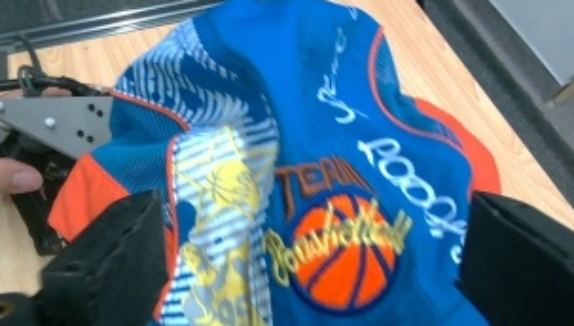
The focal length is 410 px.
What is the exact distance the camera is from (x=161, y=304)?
13.2 cm

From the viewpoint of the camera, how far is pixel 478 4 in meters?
1.540

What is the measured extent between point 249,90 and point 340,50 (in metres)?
0.050

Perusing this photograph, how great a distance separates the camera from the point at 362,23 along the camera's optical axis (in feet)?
0.592

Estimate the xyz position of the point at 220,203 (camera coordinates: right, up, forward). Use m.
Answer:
(-0.021, -0.013, 0.129)

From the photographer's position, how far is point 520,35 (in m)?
1.443

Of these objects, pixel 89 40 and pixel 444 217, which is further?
pixel 89 40

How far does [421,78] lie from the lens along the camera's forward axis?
1.707 ft

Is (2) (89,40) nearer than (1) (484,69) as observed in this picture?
Yes

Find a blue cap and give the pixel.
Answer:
(332, 131)

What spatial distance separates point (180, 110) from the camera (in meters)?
0.163

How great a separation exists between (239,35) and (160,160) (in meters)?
0.050

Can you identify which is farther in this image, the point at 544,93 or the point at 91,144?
the point at 544,93

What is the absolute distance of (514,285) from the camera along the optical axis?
7.6 cm

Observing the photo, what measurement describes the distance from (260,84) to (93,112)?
0.626 ft

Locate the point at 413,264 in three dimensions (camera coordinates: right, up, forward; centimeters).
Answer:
(3.7, -3.0, 12.0)

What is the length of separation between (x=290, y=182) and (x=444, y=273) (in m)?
0.057

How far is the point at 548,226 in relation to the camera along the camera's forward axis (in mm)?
76
